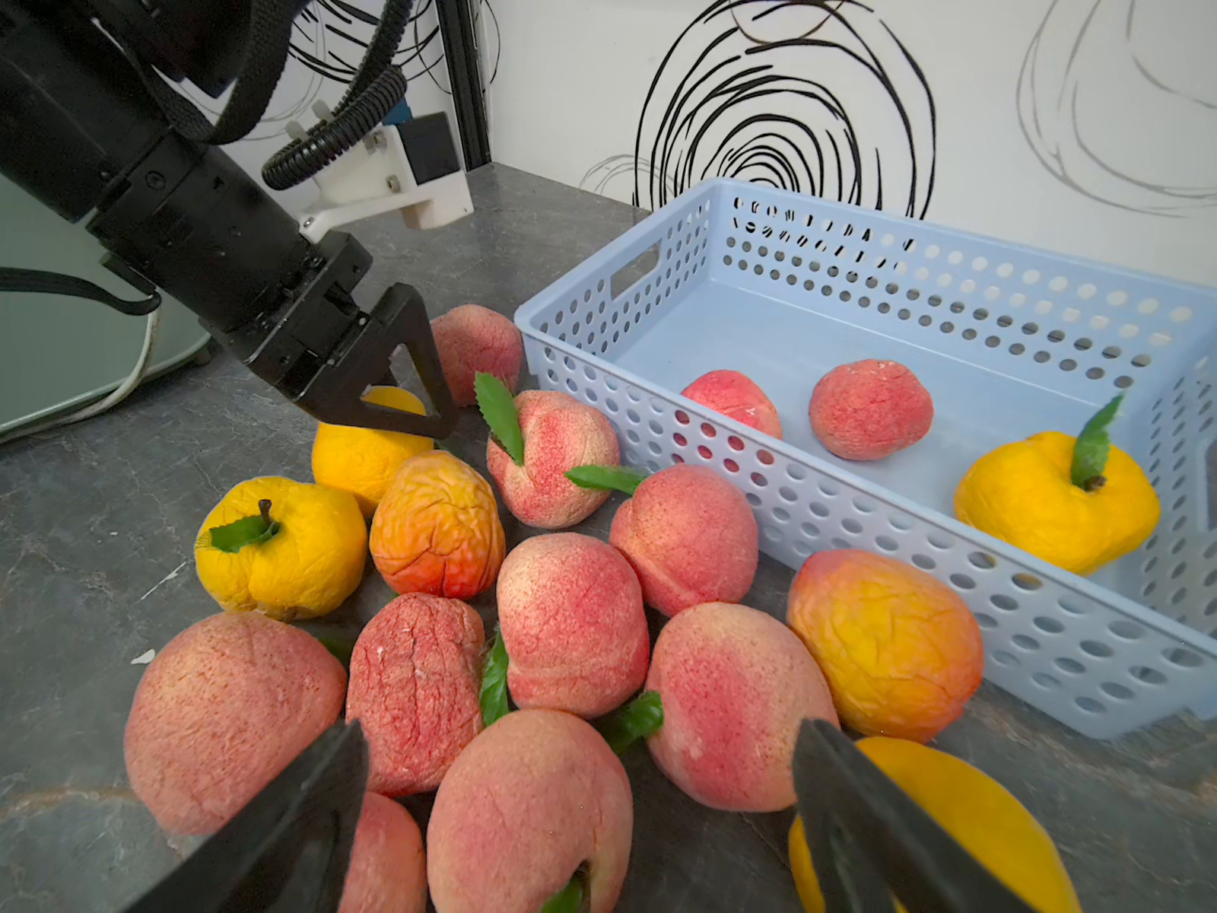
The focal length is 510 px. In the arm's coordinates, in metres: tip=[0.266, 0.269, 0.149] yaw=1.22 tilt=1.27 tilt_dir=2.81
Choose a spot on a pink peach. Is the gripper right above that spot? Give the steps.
Pink peach: pixel (528, 805)
Going straight down, the gripper lands at: (601, 851)
Offset right in the image: about -0.021 m
Offset up in the image: about 0.008 m
Image right, in the arm's axes = (cos(yaw), sin(yaw)) = (cos(1.22), sin(1.22)) = (0.344, 0.939)
Image up, in the arm's axes = (-sin(yaw), cos(yaw)) = (-0.939, 0.344)
Move = offset right * image right + offset up * image up = -0.021 * (0.344, 0.939) + 0.008 * (-0.939, 0.344) = (-0.015, -0.017) m
New position = tip + move = (0.266, 0.269) + (-0.015, -0.017) = (0.251, 0.252) m
Length of the move = sqrt((-0.015)^2 + (-0.017)^2) = 0.023 m
Lined up (within 0.02 m)? 0.023 >= 0.02, so no
